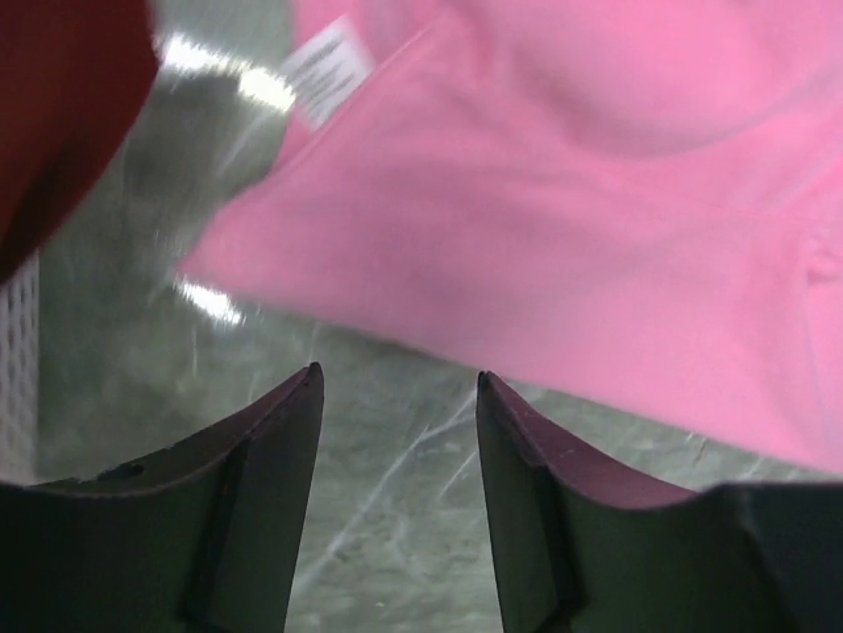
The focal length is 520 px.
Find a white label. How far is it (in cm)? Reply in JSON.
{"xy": [331, 67], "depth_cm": 18.6}
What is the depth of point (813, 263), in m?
0.261
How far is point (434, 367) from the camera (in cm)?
23.6
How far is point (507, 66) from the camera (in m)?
0.199
